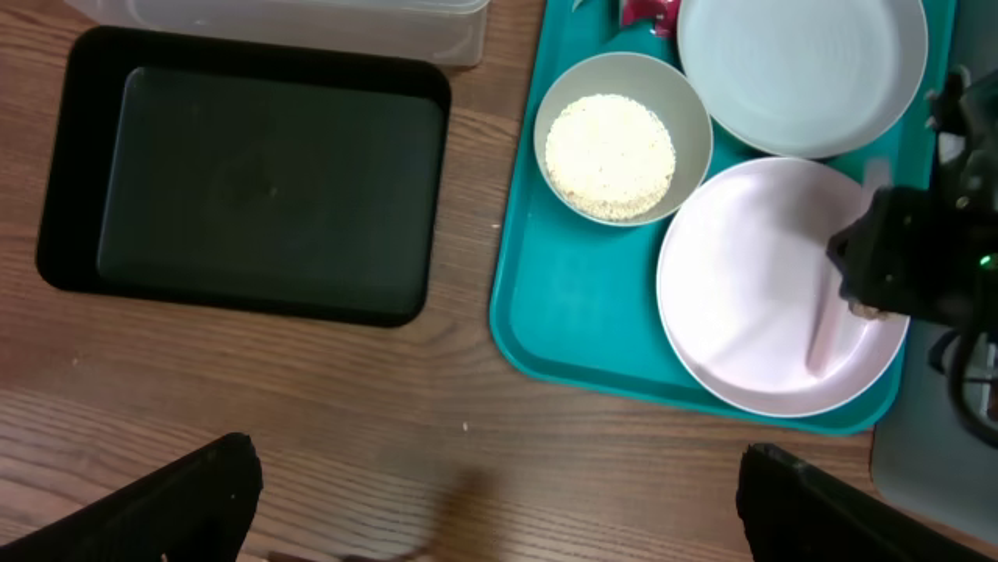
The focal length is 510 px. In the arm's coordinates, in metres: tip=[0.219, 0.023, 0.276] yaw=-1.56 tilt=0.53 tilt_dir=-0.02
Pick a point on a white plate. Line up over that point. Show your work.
White plate: pixel (746, 272)
Going straight down, the gripper lands at: (490, 354)
Gap right in the image ≈ 0.191 m
Gap up in the image ≈ 0.064 m
Image right, in the arm's axes = (cos(yaw), sin(yaw)) = (cos(-1.56), sin(-1.56)) = (0.011, -1.000)
Image up, in the arm's axes = (-sin(yaw), cos(yaw)) = (1.000, 0.011)
Move = gap right * image right + gap up * image up = 0.191 * (0.011, -1.000) + 0.064 * (1.000, 0.011) = (0.066, -0.190) m
Target = tip + move = (0.219, 0.023) + (0.066, -0.190) = (0.285, -0.167) m
Length of the move = sqrt(0.066^2 + (-0.190)^2) = 0.201 m
Lined up before moving (within 0.02 m)? 0.201 >= 0.02, so no
